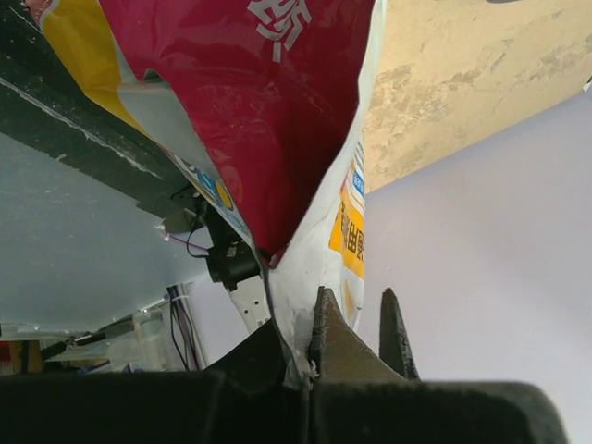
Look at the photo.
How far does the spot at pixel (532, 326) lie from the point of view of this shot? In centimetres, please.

around 73.6 centimetres

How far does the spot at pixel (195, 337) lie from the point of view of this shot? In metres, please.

around 0.935 metres

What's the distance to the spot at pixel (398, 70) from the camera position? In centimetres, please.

around 51.4 centimetres

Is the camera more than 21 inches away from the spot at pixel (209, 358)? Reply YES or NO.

YES

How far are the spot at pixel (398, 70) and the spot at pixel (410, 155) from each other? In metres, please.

around 0.289 metres

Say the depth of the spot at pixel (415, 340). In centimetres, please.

around 78.9 centimetres

